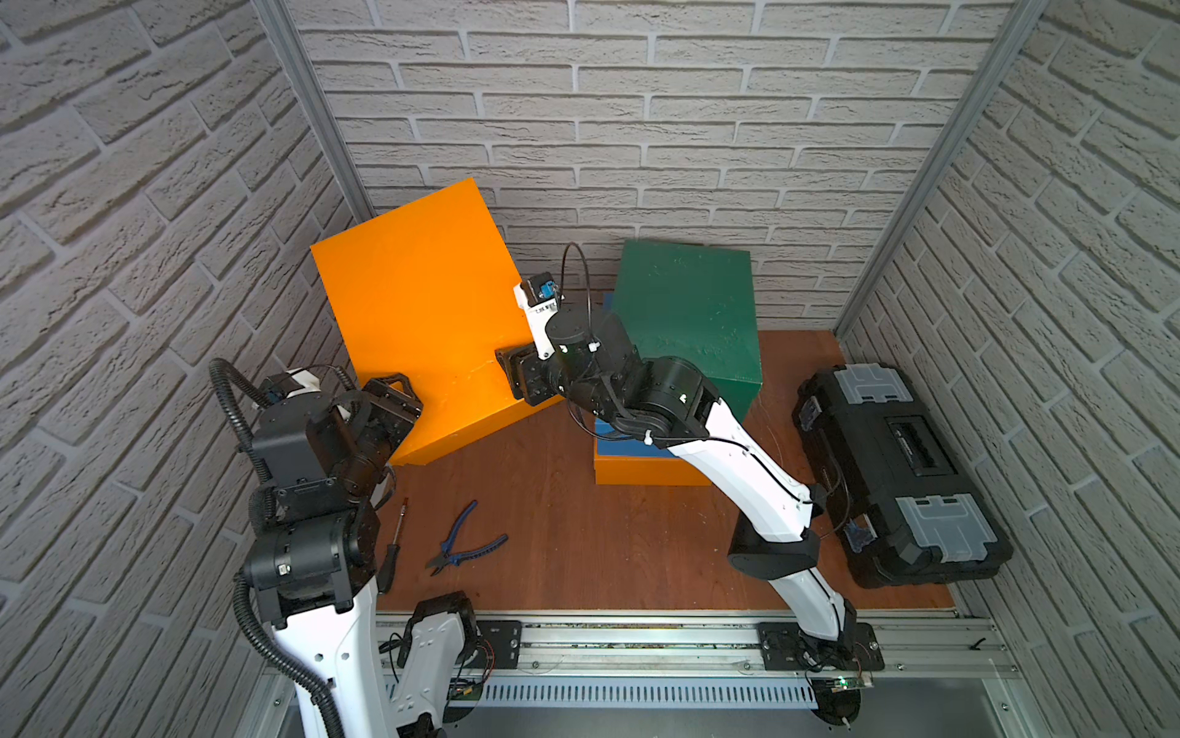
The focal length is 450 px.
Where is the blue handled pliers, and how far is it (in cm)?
(444, 557), 83.7 cm
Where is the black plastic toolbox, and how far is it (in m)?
(898, 502), 0.739 m
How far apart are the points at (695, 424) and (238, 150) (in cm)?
76.5
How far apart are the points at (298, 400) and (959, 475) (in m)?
0.973
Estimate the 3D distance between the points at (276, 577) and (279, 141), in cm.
73.0
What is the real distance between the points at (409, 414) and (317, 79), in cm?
70.9
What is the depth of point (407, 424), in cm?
49.9
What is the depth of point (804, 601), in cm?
59.1
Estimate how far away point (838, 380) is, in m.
0.901
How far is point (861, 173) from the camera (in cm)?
93.3
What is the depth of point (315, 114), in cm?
81.4
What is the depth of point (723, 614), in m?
0.806
